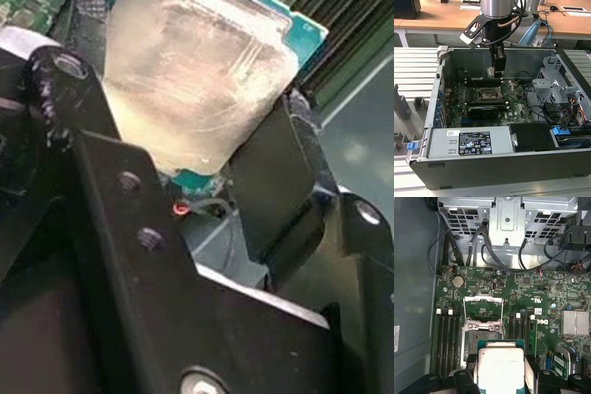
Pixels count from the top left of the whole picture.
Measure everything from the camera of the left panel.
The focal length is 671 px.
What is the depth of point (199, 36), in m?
0.14
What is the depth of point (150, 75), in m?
0.14
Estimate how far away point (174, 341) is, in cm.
6.7
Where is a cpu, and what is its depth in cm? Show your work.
Position in the image: (201, 78)
Edge pixels: (107, 23), (266, 115)
Apparent span = sqrt((266 - 107)**2 + (115 - 23)**2) = 184 px
Real span ~ 4.1 cm
Distance from the camera = focal length * real span / apparent span = 671 * 4.1 / 184 = 15.0 cm
